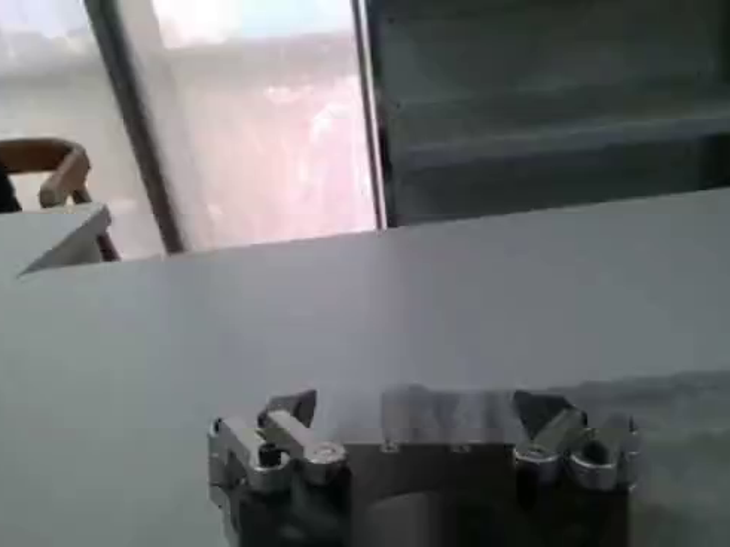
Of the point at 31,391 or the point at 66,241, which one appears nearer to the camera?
the point at 31,391

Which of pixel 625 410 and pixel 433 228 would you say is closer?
pixel 625 410

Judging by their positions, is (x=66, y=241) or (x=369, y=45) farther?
(x=369, y=45)

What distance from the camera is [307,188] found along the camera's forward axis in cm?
155.3

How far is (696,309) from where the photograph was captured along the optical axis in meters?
0.292

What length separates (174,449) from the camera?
0.246m

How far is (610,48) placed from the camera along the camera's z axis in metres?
1.205

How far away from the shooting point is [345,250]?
0.415 m

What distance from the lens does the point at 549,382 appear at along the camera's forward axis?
0.830 ft

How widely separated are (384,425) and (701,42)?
1447 millimetres

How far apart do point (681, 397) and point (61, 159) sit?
1.509m

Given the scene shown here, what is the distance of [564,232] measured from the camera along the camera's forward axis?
0.402 metres

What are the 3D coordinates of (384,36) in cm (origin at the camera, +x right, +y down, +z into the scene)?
(4.7, -56.7, 116.7)

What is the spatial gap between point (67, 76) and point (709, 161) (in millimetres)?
1816

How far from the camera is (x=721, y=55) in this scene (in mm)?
1216

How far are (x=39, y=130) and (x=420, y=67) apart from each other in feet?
3.758

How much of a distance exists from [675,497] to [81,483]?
0.864 feet

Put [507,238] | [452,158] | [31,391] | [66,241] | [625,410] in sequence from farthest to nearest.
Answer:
1. [452,158]
2. [66,241]
3. [507,238]
4. [31,391]
5. [625,410]

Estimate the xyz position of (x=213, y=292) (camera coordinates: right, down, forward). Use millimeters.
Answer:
(-116, 14, 380)

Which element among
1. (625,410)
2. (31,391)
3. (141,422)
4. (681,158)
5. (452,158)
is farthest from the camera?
(681,158)

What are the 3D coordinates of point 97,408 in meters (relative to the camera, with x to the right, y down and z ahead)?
(-0.151, 0.076, 0.280)

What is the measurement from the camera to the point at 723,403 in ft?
0.744
